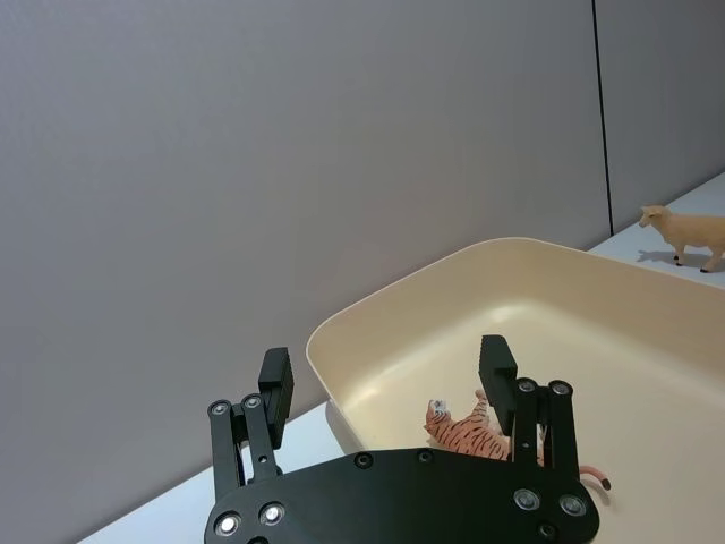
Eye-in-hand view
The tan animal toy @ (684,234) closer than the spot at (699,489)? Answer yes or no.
No.
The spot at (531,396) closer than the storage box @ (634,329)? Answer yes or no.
Yes.
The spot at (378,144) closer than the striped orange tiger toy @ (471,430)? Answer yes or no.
No.
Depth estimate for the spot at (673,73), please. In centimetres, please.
55.5 cm.
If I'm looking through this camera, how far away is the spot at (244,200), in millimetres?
353 mm.
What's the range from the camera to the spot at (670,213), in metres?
0.450 m.
